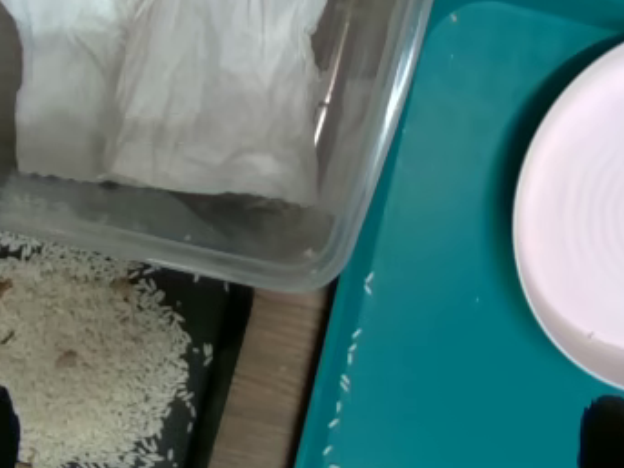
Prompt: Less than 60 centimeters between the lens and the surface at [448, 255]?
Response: Yes

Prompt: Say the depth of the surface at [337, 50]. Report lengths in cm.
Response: 27 centimeters

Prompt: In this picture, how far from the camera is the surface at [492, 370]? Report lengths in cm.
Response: 32 centimeters

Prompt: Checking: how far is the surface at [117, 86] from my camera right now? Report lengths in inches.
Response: 9 inches

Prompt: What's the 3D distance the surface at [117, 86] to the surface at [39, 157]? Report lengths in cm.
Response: 6 centimeters

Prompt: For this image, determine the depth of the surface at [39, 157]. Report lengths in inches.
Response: 10 inches

